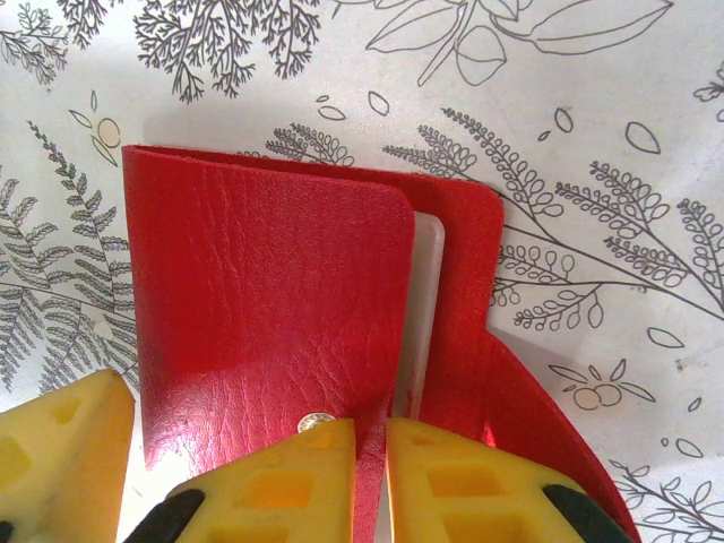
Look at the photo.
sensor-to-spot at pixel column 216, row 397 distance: 0.10 m
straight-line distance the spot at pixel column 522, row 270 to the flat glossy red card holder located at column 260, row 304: 0.05 m
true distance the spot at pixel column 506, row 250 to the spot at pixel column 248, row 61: 0.07 m
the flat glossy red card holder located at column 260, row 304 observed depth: 0.09 m
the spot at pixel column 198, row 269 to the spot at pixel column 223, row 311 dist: 0.01 m
